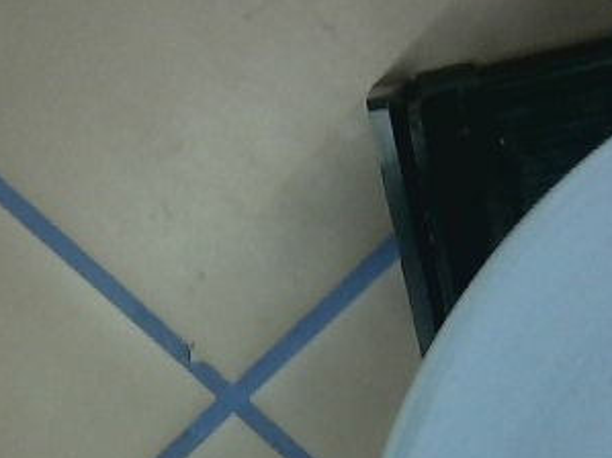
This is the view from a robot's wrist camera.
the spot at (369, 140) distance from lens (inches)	14.3
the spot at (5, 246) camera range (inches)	15.2
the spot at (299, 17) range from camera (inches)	14.0
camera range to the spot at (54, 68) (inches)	14.5
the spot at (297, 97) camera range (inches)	14.2
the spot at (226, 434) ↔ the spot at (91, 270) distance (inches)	3.5
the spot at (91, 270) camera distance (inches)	15.2
